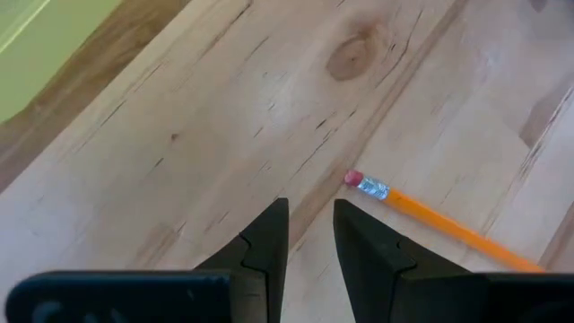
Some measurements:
Before grasping the orange pencil, should you move the gripper right? Reply YES or NO. Answer: YES
How far forward along the approach axis does the orange pencil sit relative to the gripper's fingertips? Measure in mm. Digits only. Answer: 27
